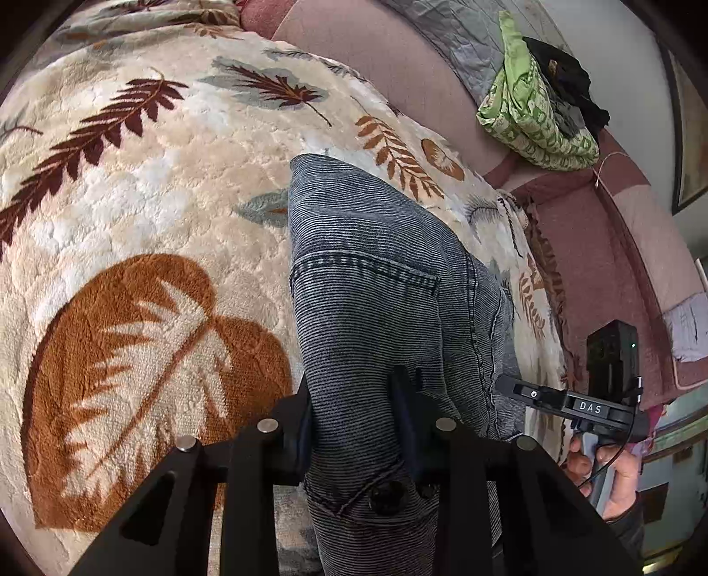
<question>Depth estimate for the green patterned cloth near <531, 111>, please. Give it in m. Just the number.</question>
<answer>0.352</answer>
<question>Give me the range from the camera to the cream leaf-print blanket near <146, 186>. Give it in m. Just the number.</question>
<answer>0.108</answer>
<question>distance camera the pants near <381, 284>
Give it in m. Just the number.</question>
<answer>0.119</answer>
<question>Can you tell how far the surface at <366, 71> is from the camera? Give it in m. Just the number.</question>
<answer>0.384</answer>
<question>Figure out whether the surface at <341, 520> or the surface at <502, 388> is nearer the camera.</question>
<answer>surface at <341, 520></answer>
